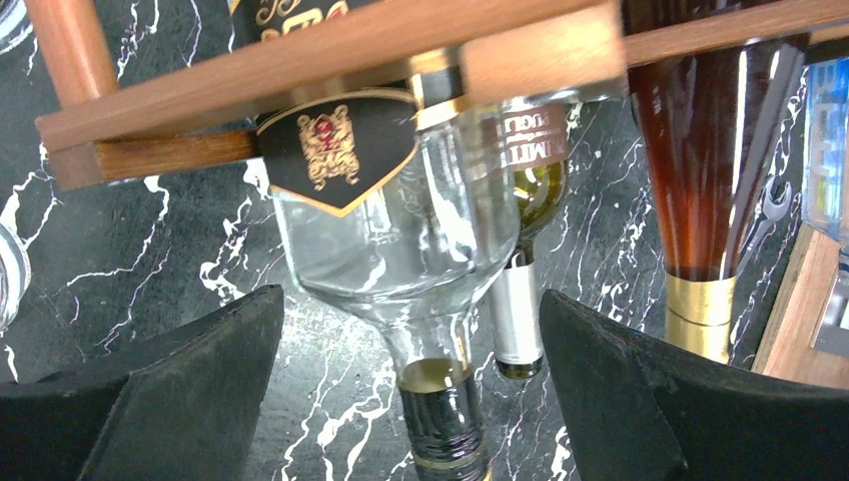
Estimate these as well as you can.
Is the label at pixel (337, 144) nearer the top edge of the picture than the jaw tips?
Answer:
yep
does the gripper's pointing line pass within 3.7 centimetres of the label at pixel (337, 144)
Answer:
nope
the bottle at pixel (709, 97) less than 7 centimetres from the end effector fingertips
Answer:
nope
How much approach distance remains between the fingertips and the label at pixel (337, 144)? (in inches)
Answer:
0.3 inches
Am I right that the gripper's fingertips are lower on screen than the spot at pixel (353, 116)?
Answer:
yep
